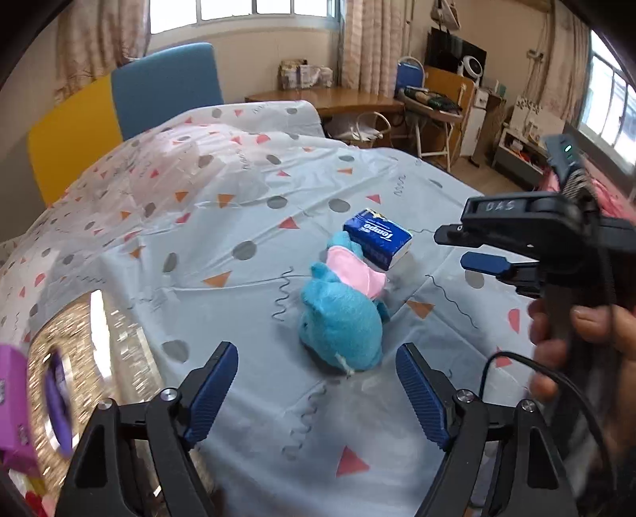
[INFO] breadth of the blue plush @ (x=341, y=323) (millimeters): 76
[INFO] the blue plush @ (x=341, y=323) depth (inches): 6.5
